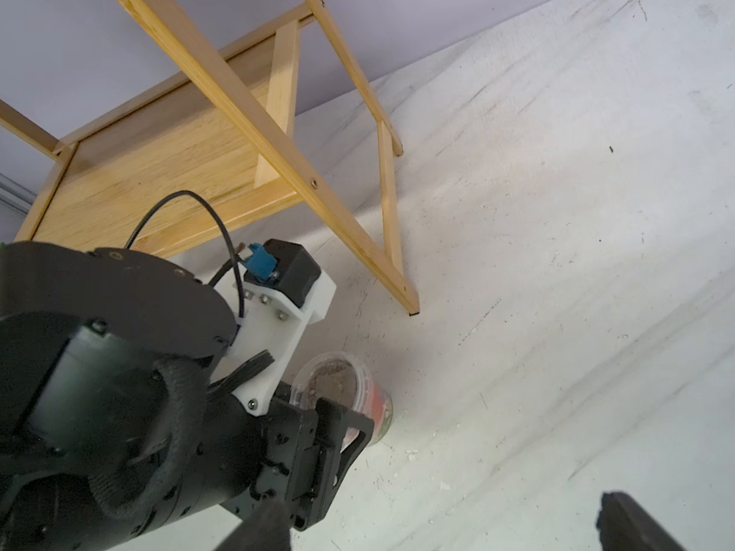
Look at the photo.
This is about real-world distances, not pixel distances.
[request] What is the Euclidean distance between pixel column 466, row 170 and pixel column 711, row 318?
[reply] 10.8 in
[request] Which is closest to the camera between pixel column 452, row 329 and pixel column 466, row 170?
[reply] pixel column 452, row 329
[request] Which lies at the greater depth: pixel column 9, row 511 or pixel column 104, row 137?
[reply] pixel column 104, row 137
[request] What's farther from the viewpoint: pixel column 415, row 216 or pixel column 155, row 425?
[reply] pixel column 415, row 216
[request] From the viewpoint of this shot, is pixel column 711, row 318 under 17 in away? Reply YES or NO.
[reply] YES
